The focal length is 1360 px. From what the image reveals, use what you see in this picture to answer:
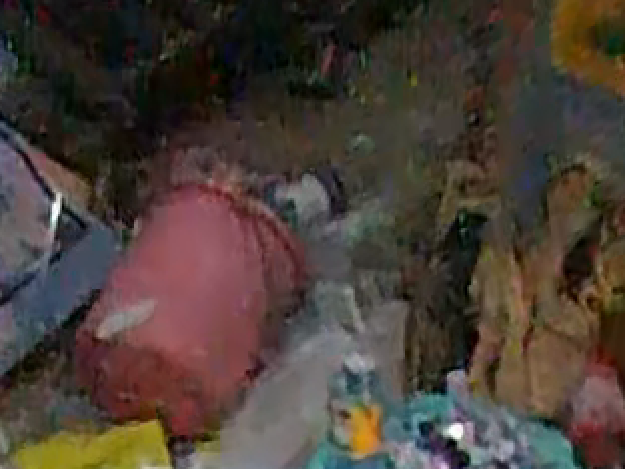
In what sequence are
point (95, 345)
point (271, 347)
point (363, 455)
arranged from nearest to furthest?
point (363, 455), point (95, 345), point (271, 347)

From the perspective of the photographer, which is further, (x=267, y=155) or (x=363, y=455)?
(x=267, y=155)

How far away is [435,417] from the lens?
4.775 ft

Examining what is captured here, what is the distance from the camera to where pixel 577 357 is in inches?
61.34

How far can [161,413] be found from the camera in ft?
6.901

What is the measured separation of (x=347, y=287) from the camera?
7.311 feet

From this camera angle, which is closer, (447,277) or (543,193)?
(543,193)

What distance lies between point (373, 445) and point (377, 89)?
1070 millimetres

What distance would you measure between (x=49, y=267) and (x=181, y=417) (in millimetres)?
330

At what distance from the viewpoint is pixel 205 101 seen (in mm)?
2317

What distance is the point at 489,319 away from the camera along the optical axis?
149.4 centimetres

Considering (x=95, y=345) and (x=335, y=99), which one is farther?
(x=335, y=99)

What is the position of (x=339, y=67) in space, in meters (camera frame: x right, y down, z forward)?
(0.044, -0.272, 2.222)

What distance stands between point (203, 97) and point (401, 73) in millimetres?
338

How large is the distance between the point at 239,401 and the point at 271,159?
0.410 m

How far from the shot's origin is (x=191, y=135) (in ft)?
7.795

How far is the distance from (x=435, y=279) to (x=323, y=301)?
538 mm

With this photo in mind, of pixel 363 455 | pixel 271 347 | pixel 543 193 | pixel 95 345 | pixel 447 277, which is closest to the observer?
pixel 363 455

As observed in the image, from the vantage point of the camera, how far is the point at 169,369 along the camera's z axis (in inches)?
81.88

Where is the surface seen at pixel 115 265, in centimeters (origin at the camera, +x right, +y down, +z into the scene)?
(-29.9, 4.7, 206.8)

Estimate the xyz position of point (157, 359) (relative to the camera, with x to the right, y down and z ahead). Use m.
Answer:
(-0.235, 0.190, 2.062)

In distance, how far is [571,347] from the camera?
1.550 metres

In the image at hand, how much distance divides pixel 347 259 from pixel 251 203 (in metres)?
0.228
